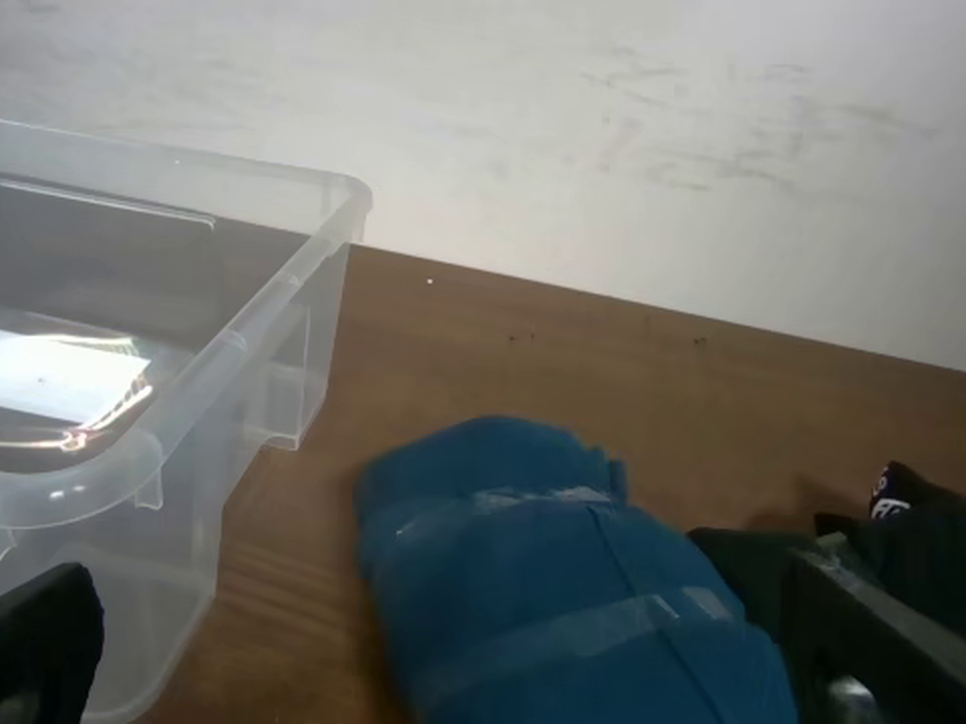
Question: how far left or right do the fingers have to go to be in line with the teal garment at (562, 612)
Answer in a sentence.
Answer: The TCP must translate sideways to align with the teal garment at (562, 612), by 5.2 cm to the right.

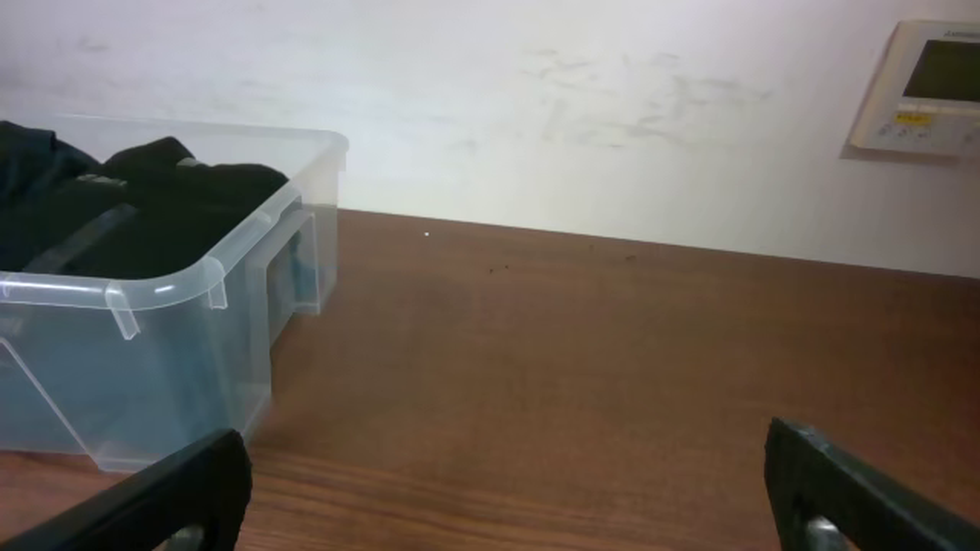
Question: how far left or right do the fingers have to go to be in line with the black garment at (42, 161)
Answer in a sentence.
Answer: The TCP must translate sideways to align with the black garment at (42, 161), by 31.3 cm to the left.

